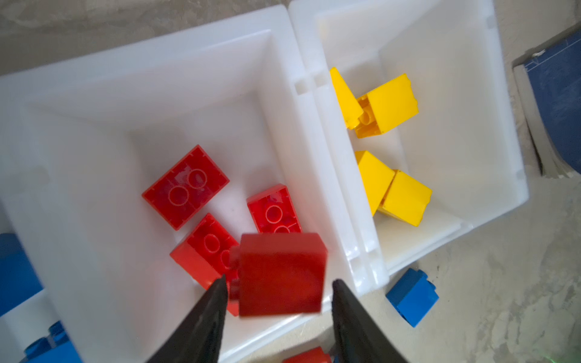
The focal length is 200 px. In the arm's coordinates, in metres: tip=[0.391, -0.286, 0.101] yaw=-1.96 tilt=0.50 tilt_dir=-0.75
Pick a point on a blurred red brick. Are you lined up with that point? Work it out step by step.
Blurred red brick: at (281, 273)
Going straight down, the gripper lands at: (278, 293)
Error right in the image ~ -0.001 m
Error up in the image ~ 0.013 m
Image right, in the arm's axes = (cos(yaw), sin(yaw)) = (cos(-1.96), sin(-1.96)) = (-0.379, -0.925)
Image up, in the arm's axes = (-sin(yaw), cos(yaw)) = (0.925, -0.379)
Move = error right * image right + error up * image up = -0.001 * (-0.379, -0.925) + 0.013 * (0.925, -0.379) = (0.012, -0.004) m
Target = tip + move = (0.391, -0.286) + (0.012, -0.004) = (0.403, -0.290) m
Distance to move = sqrt(0.012**2 + (-0.004)**2) = 0.013 m
Lined up (within 0.02 m)? 0.013 < 0.02, so yes
